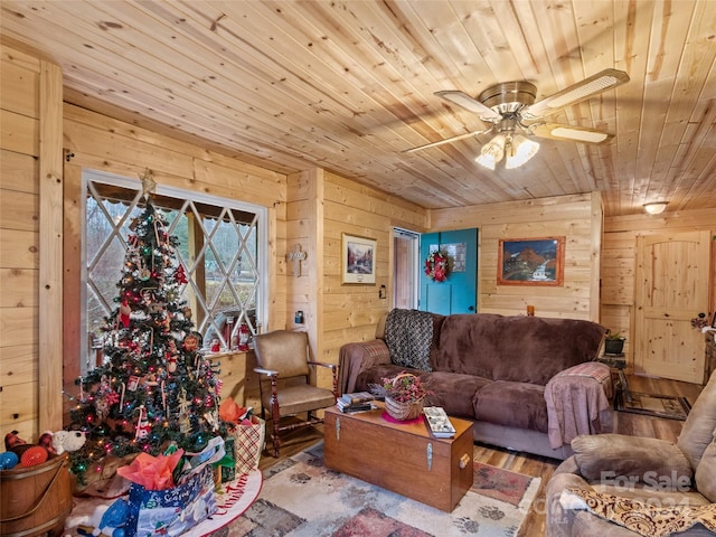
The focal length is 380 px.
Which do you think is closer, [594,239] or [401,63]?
[401,63]

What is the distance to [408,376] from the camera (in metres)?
2.50

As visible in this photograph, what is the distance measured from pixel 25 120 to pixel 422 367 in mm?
3446

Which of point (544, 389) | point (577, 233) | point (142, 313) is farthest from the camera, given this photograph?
point (577, 233)

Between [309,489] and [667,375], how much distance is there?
18.2 ft

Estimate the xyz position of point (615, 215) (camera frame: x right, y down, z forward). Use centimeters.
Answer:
(407, -84, 600)

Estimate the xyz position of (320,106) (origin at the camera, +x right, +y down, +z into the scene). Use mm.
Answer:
(-232, -999, 2350)

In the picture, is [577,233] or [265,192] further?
[577,233]

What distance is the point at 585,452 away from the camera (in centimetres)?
169

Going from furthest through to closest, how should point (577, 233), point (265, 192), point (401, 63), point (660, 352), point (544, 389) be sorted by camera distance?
point (660, 352)
point (577, 233)
point (265, 192)
point (544, 389)
point (401, 63)

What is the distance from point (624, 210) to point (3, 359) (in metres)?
6.94

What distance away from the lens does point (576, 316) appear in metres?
4.43

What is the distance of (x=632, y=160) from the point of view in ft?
10.8

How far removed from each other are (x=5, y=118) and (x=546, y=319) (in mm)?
4020

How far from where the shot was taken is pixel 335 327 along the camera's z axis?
12.6 feet

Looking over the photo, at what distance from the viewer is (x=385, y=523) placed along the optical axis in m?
2.07

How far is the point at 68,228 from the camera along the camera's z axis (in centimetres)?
234

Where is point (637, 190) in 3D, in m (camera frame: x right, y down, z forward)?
(3.21, -0.89, 4.38)

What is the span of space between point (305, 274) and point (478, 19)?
2.61 metres

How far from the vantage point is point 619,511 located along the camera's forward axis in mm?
1274

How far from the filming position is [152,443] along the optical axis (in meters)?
2.16

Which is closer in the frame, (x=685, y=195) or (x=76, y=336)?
(x=76, y=336)

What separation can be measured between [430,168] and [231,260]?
203cm
